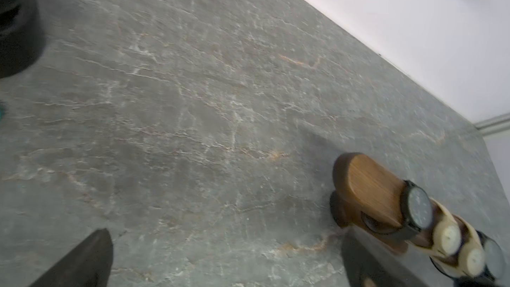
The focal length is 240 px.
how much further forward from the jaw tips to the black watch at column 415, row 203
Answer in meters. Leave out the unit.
0.121

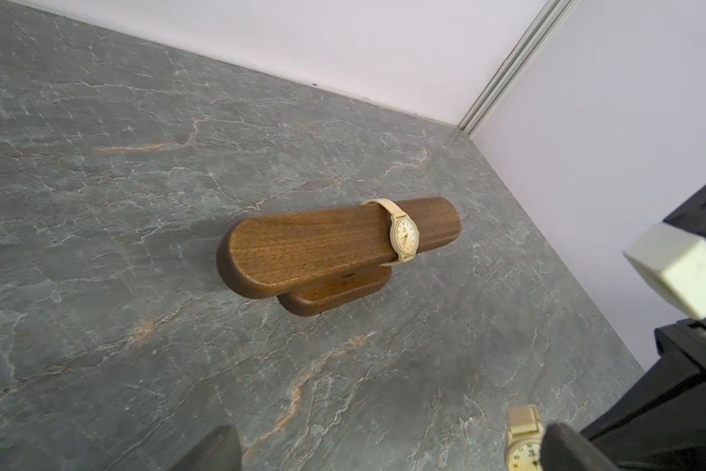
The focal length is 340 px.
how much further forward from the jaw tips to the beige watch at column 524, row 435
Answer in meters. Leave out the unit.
0.049

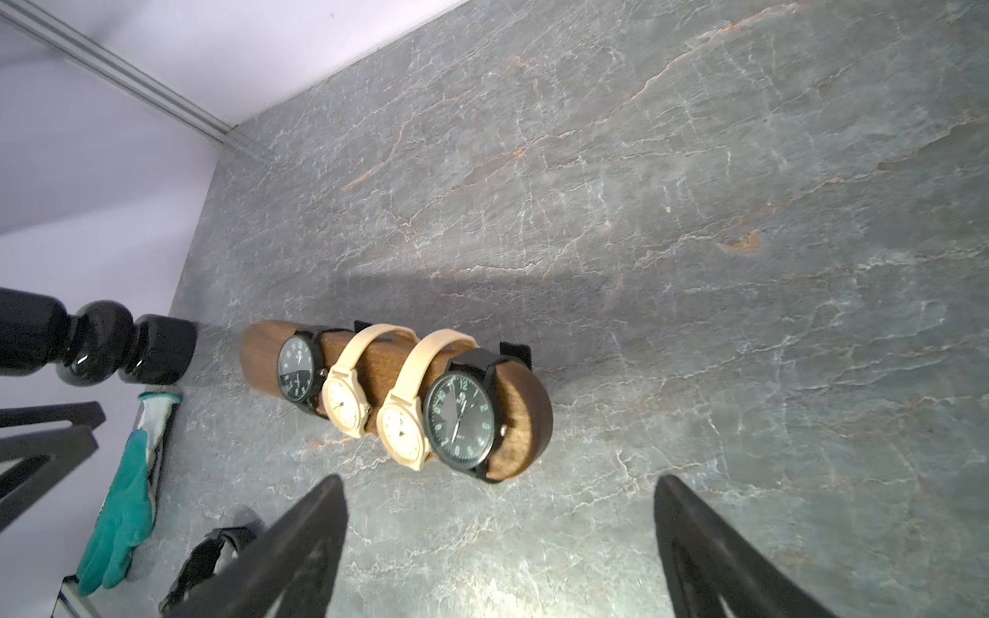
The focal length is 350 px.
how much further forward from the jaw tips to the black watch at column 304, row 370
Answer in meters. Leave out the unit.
0.112

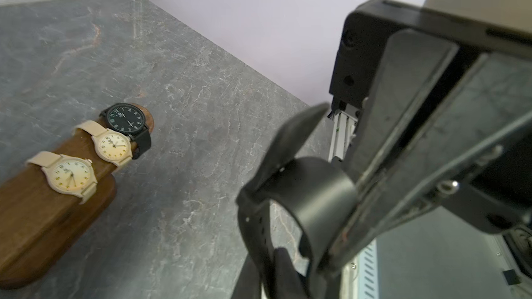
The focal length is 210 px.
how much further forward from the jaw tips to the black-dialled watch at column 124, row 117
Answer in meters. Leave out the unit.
0.173

